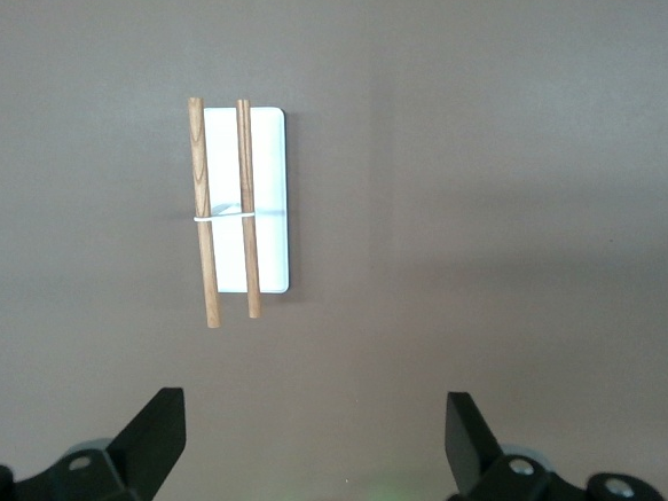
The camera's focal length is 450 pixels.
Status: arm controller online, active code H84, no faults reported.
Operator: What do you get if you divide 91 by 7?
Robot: Dividing 91 by 7 gives 13.
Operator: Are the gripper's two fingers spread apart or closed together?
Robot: Spread apart
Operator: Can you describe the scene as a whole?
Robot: A plain grey-brown surface fills most of the view, with a few items grouped left of centre in the upper half. They are a white rounded rectangular piece and two wooden rods, with a thin white strip running across. Two dark gripper fingers reach in from the bottom corners.
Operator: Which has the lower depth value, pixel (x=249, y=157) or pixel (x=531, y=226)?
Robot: pixel (x=249, y=157)
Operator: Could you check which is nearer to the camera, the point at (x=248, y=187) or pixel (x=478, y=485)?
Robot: pixel (x=478, y=485)
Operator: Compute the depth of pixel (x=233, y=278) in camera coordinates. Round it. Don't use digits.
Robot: twenty-four inches
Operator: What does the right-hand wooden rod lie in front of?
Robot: It lies in front of a white rectangular piece with rounded corners.
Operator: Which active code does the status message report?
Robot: The active code is H84.
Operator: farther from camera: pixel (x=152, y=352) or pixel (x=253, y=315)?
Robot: pixel (x=152, y=352)
